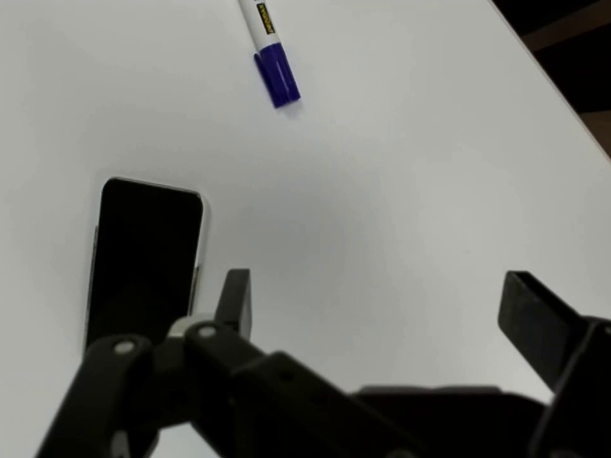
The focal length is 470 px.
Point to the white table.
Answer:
(403, 178)

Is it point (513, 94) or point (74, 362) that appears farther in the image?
point (74, 362)

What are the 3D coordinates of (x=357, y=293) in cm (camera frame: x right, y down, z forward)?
(3.8, 4.8, 34.9)

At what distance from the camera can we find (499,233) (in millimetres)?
344

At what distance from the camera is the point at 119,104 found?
0.319 m

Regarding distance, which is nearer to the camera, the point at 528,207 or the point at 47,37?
the point at 47,37

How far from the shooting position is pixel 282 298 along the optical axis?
0.348 meters

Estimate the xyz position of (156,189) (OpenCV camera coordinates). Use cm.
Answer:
(-10.4, -2.8, 32.3)

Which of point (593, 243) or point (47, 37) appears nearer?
point (47, 37)

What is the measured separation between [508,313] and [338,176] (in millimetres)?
192

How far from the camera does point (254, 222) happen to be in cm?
33.7

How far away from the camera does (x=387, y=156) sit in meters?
0.332

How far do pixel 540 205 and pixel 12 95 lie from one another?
1.242 ft

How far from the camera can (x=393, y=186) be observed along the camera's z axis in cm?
33.6

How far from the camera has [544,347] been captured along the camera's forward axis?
0.136 meters

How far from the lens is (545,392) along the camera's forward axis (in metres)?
0.361

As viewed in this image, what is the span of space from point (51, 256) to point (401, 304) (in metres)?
0.260

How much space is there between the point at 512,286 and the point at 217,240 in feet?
0.742
